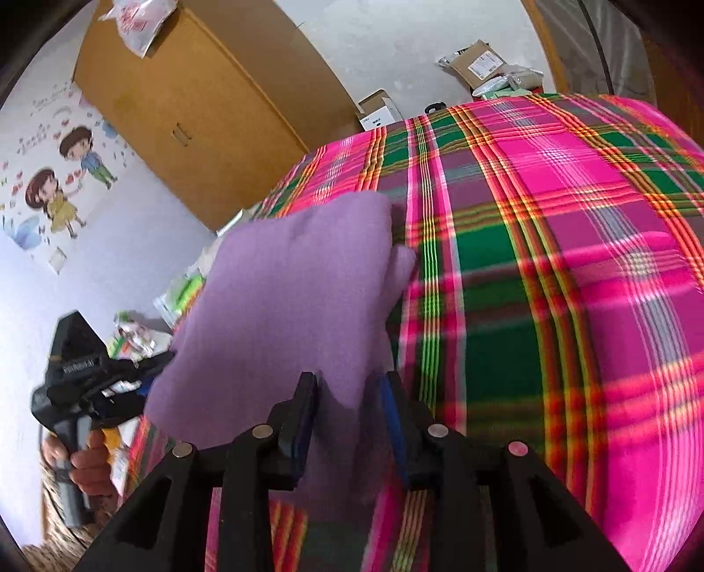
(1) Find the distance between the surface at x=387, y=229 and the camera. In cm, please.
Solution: around 16.6 centimetres
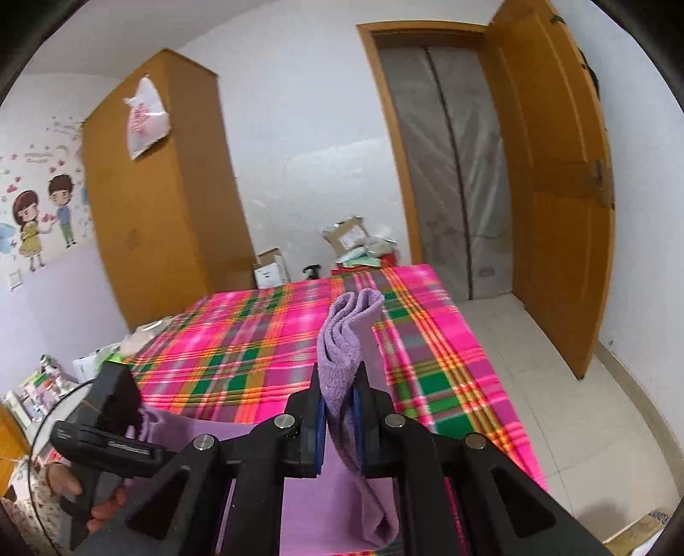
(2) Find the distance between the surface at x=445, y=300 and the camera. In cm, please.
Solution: around 47.8 centimetres
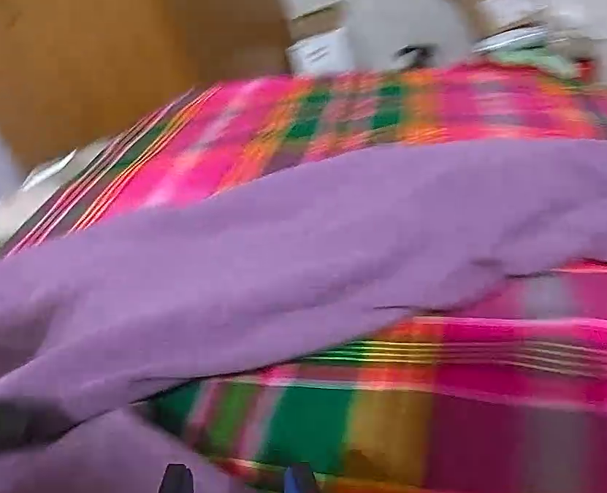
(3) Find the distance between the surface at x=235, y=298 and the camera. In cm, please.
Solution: around 20.1 centimetres
